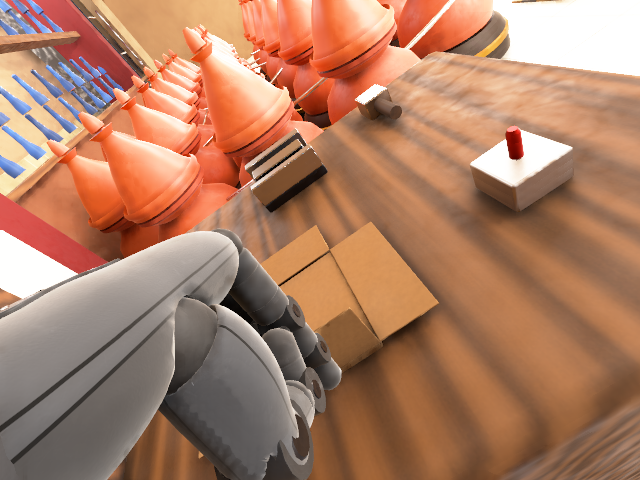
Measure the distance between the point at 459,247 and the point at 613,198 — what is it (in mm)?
123

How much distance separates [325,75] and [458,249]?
145.6cm

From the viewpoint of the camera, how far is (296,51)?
200.6 cm

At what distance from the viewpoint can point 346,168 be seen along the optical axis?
50.7cm

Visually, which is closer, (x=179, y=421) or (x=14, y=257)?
(x=179, y=421)

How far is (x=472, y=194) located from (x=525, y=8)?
2.674 m

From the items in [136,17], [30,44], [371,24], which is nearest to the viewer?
[371,24]

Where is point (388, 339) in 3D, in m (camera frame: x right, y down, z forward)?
(0.061, 0.089, 0.283)

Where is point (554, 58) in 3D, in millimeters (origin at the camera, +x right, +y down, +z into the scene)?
(1225, -948, 1658)

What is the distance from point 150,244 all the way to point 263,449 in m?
1.946

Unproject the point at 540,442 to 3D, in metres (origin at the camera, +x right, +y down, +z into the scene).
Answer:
(0.137, 0.125, 0.197)

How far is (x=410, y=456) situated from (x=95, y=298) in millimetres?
234

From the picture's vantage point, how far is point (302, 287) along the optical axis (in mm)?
369

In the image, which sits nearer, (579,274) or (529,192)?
(579,274)

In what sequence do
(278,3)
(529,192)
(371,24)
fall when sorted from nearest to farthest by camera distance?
(529,192) < (371,24) < (278,3)

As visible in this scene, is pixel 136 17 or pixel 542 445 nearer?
pixel 542 445

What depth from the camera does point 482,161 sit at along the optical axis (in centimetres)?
31.4

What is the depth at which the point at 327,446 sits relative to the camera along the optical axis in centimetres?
25.2

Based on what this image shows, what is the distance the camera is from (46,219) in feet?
5.629

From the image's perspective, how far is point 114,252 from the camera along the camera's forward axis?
2.024 m

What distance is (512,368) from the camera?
222 millimetres

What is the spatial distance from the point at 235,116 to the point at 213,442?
1.439m

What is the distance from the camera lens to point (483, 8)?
174.8cm
